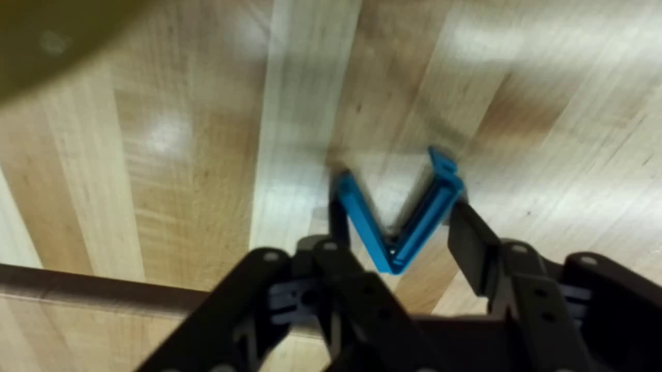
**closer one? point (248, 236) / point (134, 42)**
point (134, 42)

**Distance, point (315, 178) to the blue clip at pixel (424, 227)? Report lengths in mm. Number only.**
51

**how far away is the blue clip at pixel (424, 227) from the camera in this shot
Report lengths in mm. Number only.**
161

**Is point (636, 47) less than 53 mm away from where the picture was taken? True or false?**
False.

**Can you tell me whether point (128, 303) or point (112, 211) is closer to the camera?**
point (112, 211)

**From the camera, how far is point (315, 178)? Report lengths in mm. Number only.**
157

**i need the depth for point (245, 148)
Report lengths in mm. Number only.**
149

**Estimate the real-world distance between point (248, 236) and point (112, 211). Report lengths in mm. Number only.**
62

